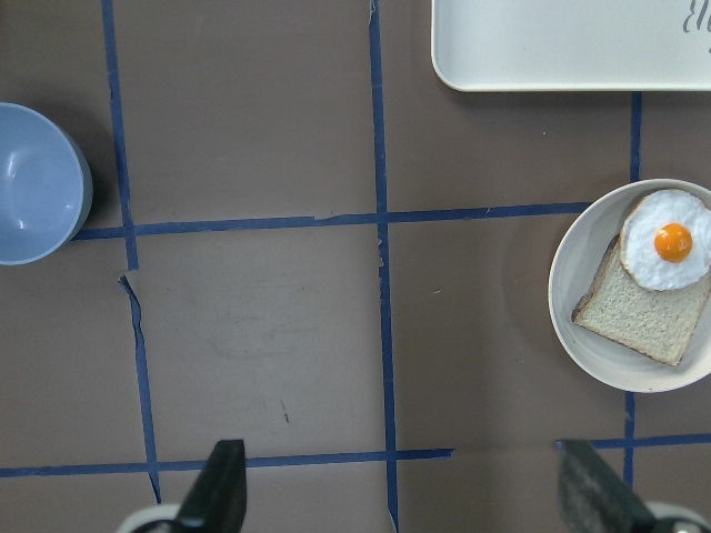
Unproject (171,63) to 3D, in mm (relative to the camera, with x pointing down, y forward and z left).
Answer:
(-178, 458, 170)

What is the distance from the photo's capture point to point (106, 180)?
47.8cm

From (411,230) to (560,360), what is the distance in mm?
203

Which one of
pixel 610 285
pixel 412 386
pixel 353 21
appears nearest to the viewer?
pixel 353 21

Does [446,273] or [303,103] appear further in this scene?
[446,273]

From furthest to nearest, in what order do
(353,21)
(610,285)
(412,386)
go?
(412,386) > (610,285) > (353,21)

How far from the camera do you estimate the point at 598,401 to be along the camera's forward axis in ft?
1.757

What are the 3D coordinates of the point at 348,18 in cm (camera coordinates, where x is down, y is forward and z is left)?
(-21.5, 45.1, 1.4)

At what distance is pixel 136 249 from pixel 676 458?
0.589 metres

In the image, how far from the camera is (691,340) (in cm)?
48.9

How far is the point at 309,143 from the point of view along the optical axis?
474 mm

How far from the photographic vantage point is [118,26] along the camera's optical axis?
1.480 ft

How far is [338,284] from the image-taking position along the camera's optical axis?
50.3 centimetres

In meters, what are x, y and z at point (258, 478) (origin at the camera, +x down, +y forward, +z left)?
(0.222, 0.542, 0.111)

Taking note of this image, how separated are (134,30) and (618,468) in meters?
0.636

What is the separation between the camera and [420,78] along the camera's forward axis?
463 mm

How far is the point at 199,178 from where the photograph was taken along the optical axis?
479 millimetres

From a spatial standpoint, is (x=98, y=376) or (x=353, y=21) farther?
(x=98, y=376)

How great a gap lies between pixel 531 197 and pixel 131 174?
0.372 meters

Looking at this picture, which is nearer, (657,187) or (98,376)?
(657,187)

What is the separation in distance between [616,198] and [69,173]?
19.57 inches

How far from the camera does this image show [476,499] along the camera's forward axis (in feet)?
1.820

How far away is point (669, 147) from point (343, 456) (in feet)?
1.437
